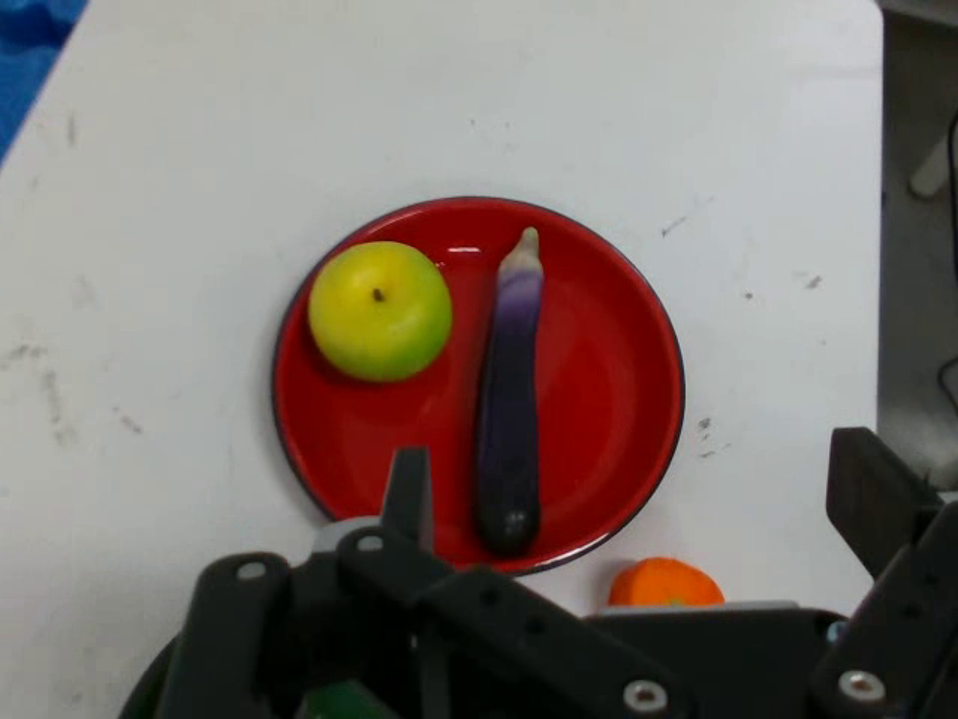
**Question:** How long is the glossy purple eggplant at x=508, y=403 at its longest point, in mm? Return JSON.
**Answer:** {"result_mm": 183}

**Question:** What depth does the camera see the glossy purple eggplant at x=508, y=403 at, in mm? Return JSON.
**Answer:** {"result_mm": 508}

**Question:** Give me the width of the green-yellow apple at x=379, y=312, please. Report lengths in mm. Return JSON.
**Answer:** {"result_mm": 82}

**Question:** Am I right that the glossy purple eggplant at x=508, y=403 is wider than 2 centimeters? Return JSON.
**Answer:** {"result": true}

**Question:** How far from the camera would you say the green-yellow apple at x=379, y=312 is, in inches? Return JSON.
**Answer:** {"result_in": 19.9}

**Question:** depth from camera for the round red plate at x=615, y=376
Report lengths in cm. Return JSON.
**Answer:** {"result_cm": 56.0}

